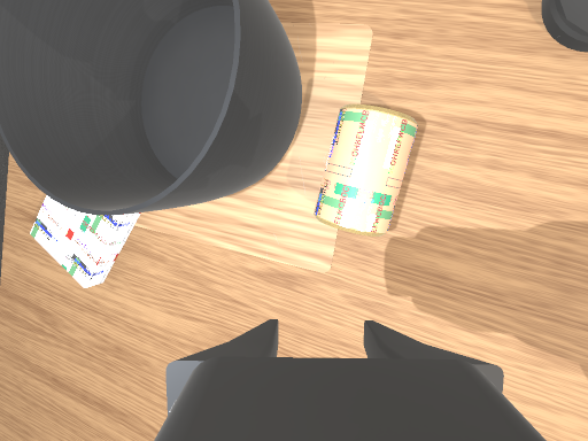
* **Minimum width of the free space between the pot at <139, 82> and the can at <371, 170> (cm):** 4.5 cm
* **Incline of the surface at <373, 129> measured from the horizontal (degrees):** 6 deg
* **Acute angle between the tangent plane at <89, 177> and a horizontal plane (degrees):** 88 deg
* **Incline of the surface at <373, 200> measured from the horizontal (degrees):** 32 deg
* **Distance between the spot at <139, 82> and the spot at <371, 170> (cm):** 32.7 cm
